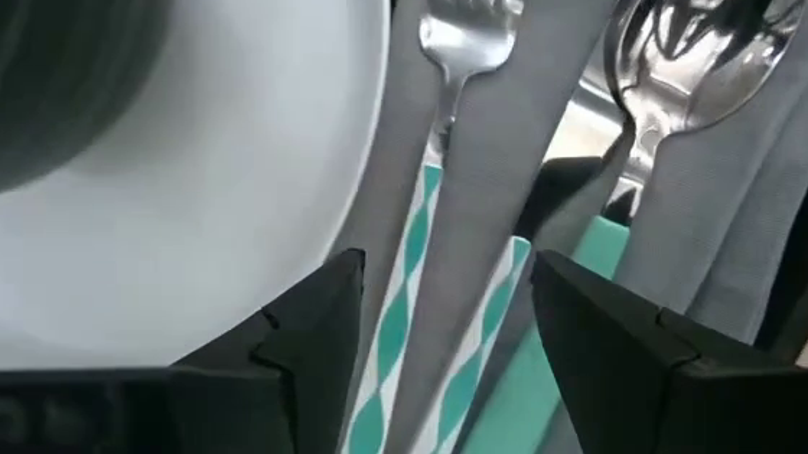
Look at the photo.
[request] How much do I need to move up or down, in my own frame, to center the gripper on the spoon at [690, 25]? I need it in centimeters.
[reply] Roughly 5.5 centimetres up.
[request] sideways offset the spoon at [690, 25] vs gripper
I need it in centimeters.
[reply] Just about 6.2 centimetres right.
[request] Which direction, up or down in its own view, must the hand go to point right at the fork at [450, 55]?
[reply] The answer is up.
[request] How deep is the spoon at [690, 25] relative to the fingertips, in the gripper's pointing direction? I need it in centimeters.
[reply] 3.5 centimetres forward.
